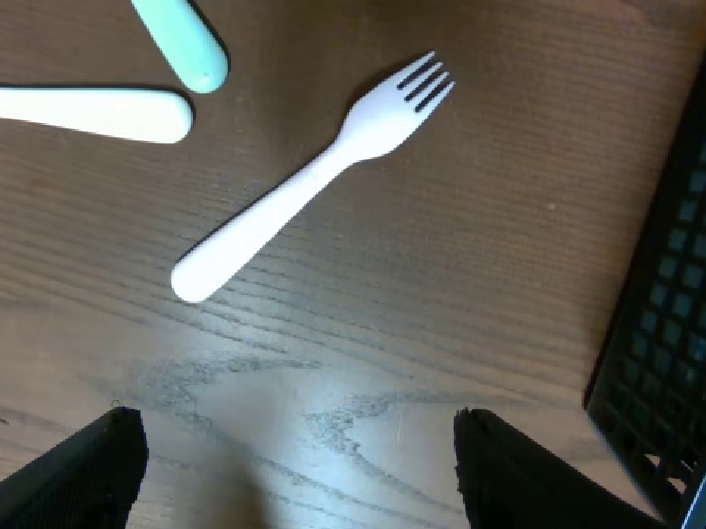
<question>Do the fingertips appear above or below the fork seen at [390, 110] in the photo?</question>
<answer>In the photo, the fingertips are below the fork seen at [390, 110].</answer>
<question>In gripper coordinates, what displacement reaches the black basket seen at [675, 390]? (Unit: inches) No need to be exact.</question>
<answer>Move 6 in to the right, 2 in down and 3 in forward.</answer>
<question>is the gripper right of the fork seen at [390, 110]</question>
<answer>No</answer>
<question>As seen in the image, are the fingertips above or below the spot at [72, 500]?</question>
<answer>The fingertips appear above the spot at [72, 500] in the image.</answer>
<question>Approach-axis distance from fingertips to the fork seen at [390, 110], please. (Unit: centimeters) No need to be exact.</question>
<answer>Around 14 cm forward.</answer>
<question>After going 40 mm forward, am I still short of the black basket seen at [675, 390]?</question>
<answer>Yes</answer>
